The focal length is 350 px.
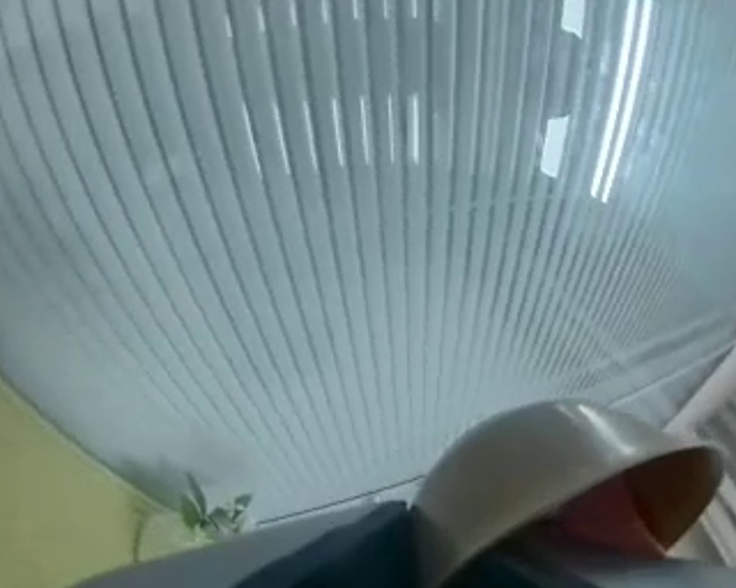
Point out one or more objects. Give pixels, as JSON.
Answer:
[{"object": "round tan bowl", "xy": [546, 453]}]

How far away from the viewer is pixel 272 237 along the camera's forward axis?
0.294 metres

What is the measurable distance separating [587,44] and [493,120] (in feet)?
0.371

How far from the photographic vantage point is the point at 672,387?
78.0 cm

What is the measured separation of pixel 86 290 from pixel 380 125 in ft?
0.941

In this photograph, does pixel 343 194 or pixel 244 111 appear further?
pixel 343 194

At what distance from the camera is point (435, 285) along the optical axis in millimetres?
361

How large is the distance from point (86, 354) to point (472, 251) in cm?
40.7

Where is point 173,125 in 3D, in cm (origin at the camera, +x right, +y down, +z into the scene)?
(-13.8, -12.1, 22.4)

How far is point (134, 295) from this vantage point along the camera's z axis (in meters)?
0.289

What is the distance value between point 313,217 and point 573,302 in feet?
1.202

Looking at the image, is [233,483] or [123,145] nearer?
[123,145]

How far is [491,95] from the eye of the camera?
0.840 ft

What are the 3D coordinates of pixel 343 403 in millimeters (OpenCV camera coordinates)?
(-33, 142, 439)

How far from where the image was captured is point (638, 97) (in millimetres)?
270

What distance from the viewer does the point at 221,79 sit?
21.5 centimetres

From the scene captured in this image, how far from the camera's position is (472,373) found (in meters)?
0.469

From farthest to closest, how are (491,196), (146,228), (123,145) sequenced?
(491,196), (146,228), (123,145)
